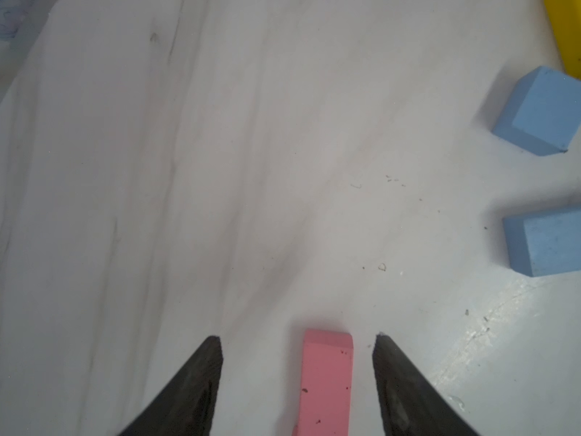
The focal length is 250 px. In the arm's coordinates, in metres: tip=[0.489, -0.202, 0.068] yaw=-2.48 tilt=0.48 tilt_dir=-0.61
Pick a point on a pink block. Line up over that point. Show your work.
Pink block: at (326, 380)
Spot straight below the gripper: (312, 298)
Error right in the image ≈ 0.009 m
Error up in the image ≈ -0.039 m
Image right, in the arm's axes = (cos(yaw), sin(yaw)) = (cos(-2.48), sin(-2.48)) = (-0.789, -0.614)
Image up, in the arm's axes = (-sin(yaw), cos(yaw)) = (0.614, -0.789)
Move = error right × image right + error up × image up = 0.009 × (-0.789, -0.614) + (-0.039) × (0.614, -0.789) = (-0.031, 0.025) m
Target = tip + move = (0.489, -0.202) + (-0.031, 0.025) = (0.458, -0.177) m
Distance to move = √((-0.031)² + 0.025²) = 0.040 m
Lined up already (within 0.02 m)? 0.040 ≥ 0.02, so no
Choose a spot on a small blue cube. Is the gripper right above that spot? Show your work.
Small blue cube: at (545, 111)
Spot straight below the gripper: (312, 298)
Error right in the image ≈ 0.116 m
Error up in the image ≈ 0.095 m
Image right, in the arm's axes = (cos(yaw), sin(yaw)) = (cos(-2.48), sin(-2.48)) = (-0.789, -0.614)
Image up, in the arm's axes = (-sin(yaw), cos(yaw)) = (0.614, -0.789)
Move = error right × image right + error up × image up = 0.116 × (-0.789, -0.614) + 0.095 × (0.614, -0.789) = (-0.033, -0.146) m
Target = tip + move = (0.489, -0.202) + (-0.033, -0.146) = (0.456, -0.348) m
Distance to move = √((-0.033)² + (-0.146)²) = 0.150 m
Lined up (within 0.02 m)? 0.150 ≥ 0.02, so no
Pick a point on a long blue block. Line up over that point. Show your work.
Long blue block: at (575, 235)
Spot straight below the gripper: (312, 298)
Error right in the image ≈ 0.129 m
Error up in the image ≈ 0.039 m
Image right, in the arm's axes = (cos(yaw), sin(yaw)) = (cos(-2.48), sin(-2.48)) = (-0.789, -0.614)
Image up, in the arm's axes = (-sin(yaw), cos(yaw)) = (0.614, -0.789)
Move = error right × image right + error up × image up = 0.129 × (-0.789, -0.614) + 0.039 × (0.614, -0.789) = (-0.078, -0.110) m
Target = tip + move = (0.489, -0.202) + (-0.078, -0.110) = (0.411, -0.312) m
Distance to move = √((-0.078)² + (-0.110)²) = 0.135 m
Lined up already (within 0.02 m)? 0.135 ≥ 0.02, so no
